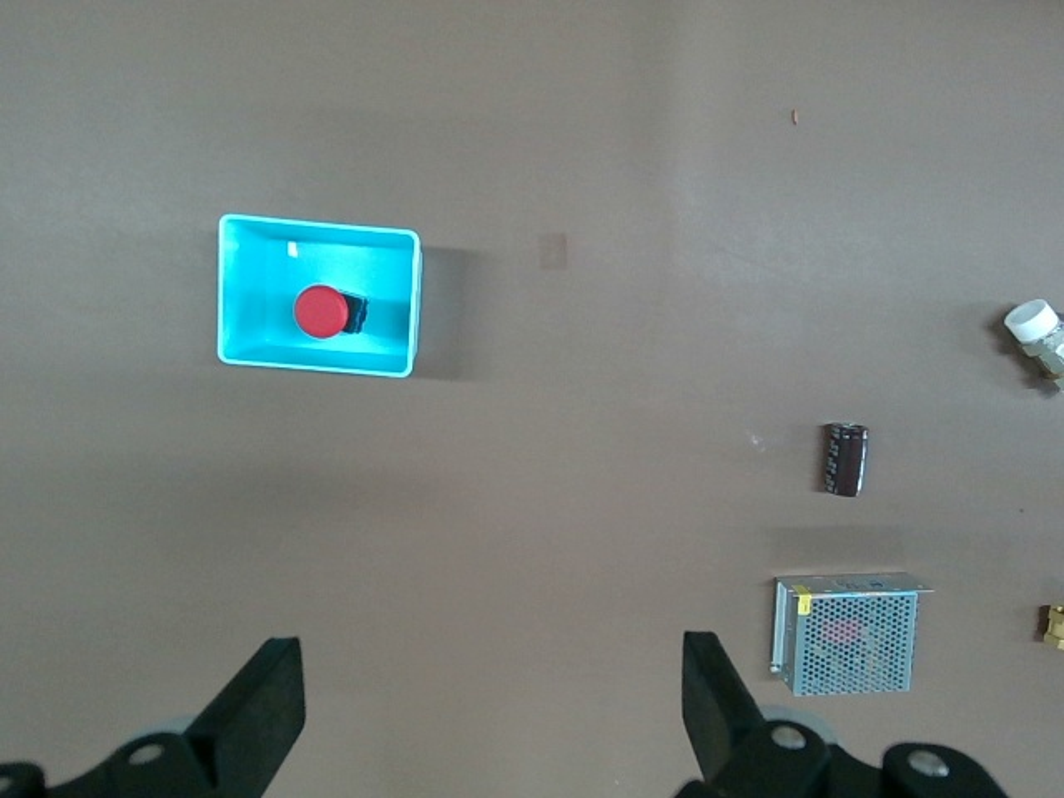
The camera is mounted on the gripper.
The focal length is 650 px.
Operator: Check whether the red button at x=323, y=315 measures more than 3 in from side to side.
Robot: no
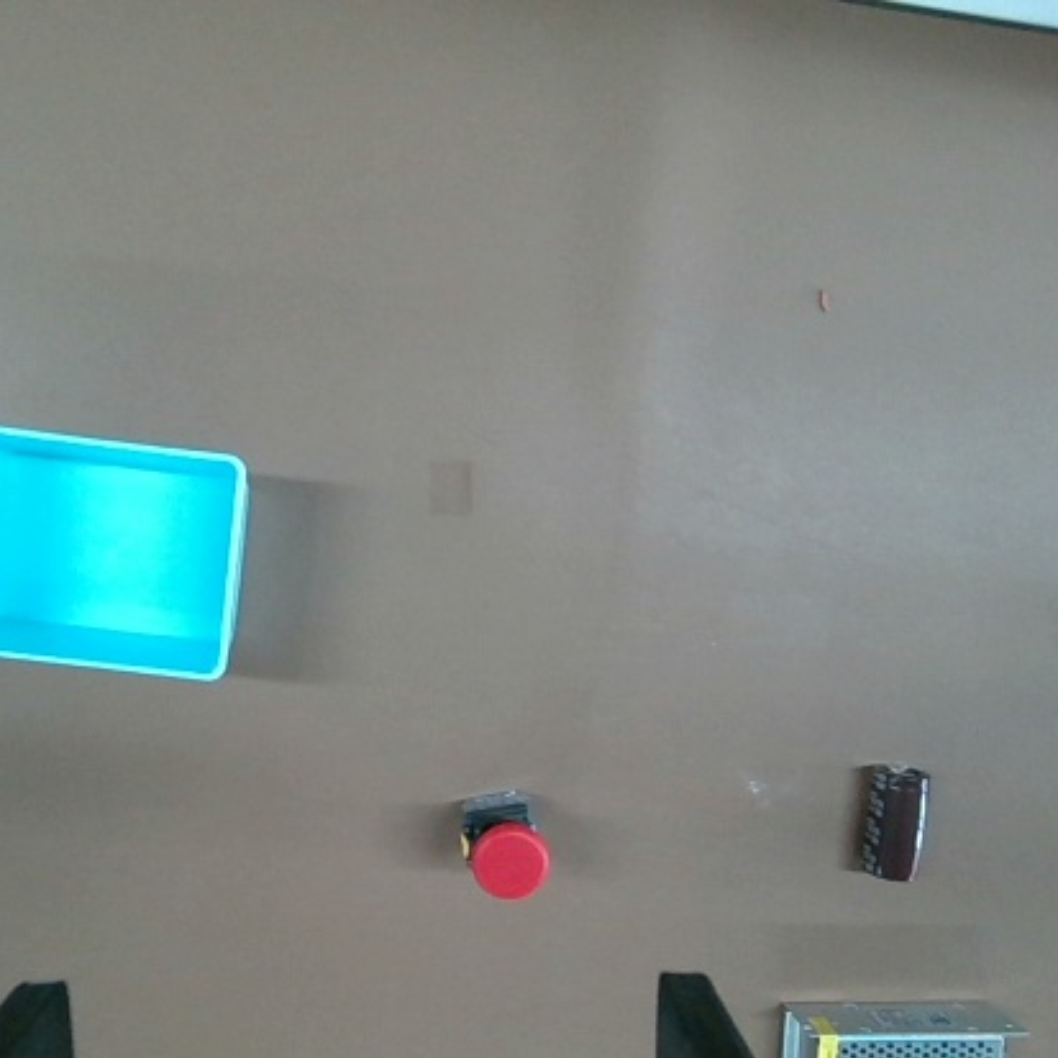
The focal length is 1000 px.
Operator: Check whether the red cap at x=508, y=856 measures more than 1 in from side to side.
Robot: yes
